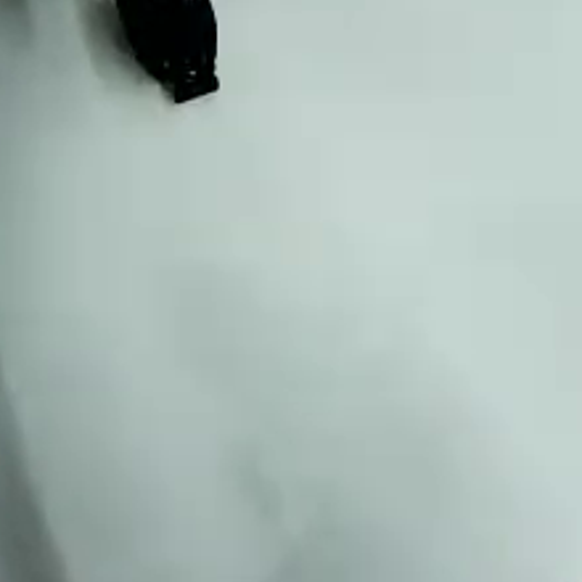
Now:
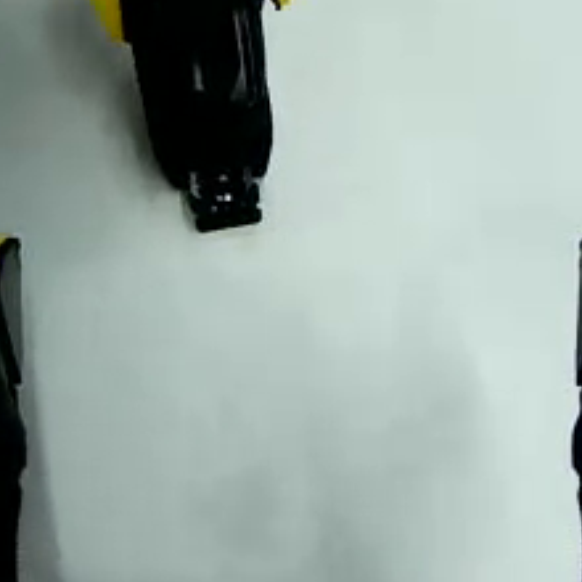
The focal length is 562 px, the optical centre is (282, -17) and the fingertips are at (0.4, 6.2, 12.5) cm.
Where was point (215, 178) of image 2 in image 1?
[182, 61]
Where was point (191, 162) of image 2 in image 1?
[163, 53]
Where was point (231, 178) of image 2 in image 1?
[195, 64]
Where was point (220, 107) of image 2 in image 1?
[178, 6]
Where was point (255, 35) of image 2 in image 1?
out of view
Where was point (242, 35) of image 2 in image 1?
out of view
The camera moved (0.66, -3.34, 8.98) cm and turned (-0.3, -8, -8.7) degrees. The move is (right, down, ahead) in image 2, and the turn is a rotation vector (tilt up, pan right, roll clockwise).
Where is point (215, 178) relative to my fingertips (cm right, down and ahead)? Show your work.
Same point in image 1: (182, 61)
Lens distortion: small
With the camera's turn undone = (182, 61) rotated by (0.3, 8, 8.7) degrees = (251, 47)
Parallax in y = 47 - 178 = -131 px
Pixels from centre = 47 - (-17) = 64 px
Depth = (focal length · move down - pixels from centre · move ahead) / parallax = (562 · (-3.34) - 64 · 8.98) / (-131) = (-1877.08 - 574.72) / (-131) = -2451.8 / (-131) = 18.7 cm
Right of the camera ≈ -2.3 cm
Down from the camera ≈ 6.9 cm
Offset = (right, down, depth) - fingertips = (-2.3, 6.9, 18.7) - (0.4, 6.2, 12.5) = (-2.7, 0.7, 6.2) cm
Would closing now pinch that exact spot? no
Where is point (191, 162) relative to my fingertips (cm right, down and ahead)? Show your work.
Same point in image 1: (163, 53)
Lens distortion: small
With the camera's turn undone = (163, 53) rotated by (0.3, 8, 8.7) degrees = (234, 36)
Parallax in y = 36 - 162 = -126 px
Pixels from centre = 36 - (-17) = 53 px
Depth = (focal length · move down - pixels from centre · move ahead) / parallax = (562 · (-3.34) - 53 · 8.98) / (-126) = (-1877.08 - 475.94) / (-126) = -2353.02 / (-126) = 18.7 cm
Right of the camera ≈ -3.1 cm
Down from the camera ≈ 6.3 cm
Offset = (right, down, depth) - fingertips = (-3.1, 6.3, 18.7) - (0.4, 6.2, 12.5) = (-3.5, 0.1, 6.2) cm
Would closing now pinch that exact spot? no
